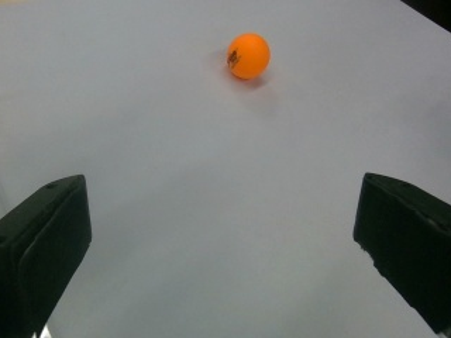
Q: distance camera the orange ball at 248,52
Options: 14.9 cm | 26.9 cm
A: 26.9 cm
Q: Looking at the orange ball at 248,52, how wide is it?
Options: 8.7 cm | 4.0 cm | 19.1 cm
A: 4.0 cm
